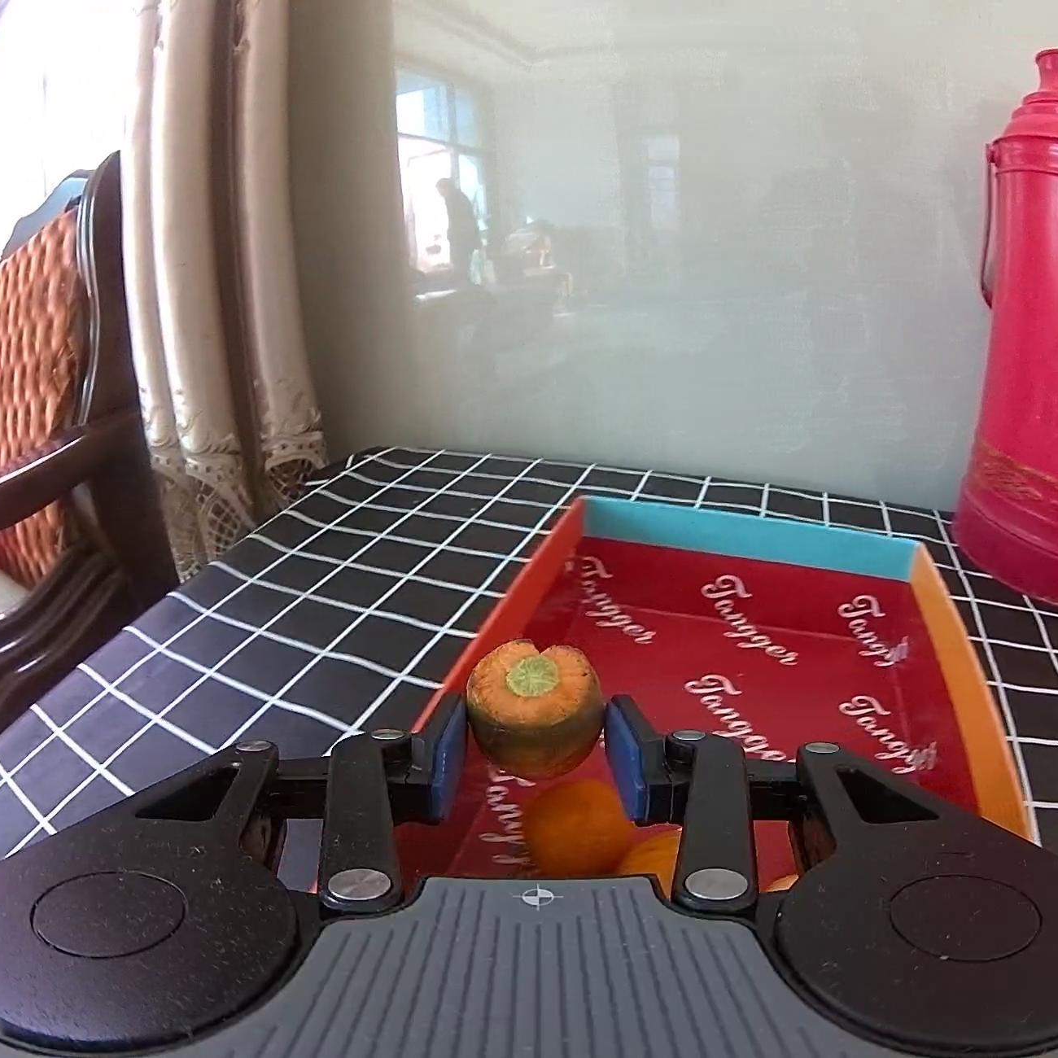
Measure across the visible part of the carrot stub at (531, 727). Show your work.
Physical span: about 3.0 cm
Opposite edges: (524, 777), (542, 650)
Span in pixels = sqrt((542 - 524)^2 + (777 - 650)^2) = 128 px
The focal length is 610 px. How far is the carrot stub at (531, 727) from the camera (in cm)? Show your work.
Distance = focal length * physical span / span in pixels = 610 * 3.0 / 128 = 14.3 cm
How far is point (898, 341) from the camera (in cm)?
37.2
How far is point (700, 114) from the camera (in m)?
0.349
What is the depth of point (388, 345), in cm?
52.9
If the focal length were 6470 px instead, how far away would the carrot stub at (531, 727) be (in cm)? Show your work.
Distance = focal length * physical span / span in pixels = 6470 * 3.0 / 128 = 151.6 cm
